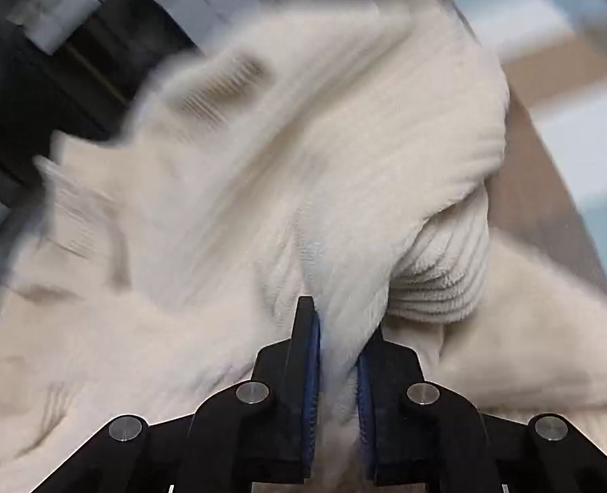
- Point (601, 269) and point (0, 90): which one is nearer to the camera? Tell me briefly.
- Point (601, 269) is closest.
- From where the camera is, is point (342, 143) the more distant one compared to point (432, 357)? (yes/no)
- yes
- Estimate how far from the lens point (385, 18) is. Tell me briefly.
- That's 16.0 cm.
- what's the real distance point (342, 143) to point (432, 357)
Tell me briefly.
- ~8.3 cm
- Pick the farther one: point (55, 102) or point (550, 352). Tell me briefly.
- Farther: point (55, 102)
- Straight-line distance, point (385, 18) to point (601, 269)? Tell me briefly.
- 14.0 cm
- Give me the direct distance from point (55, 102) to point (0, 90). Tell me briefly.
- They're about 32.5 cm apart.
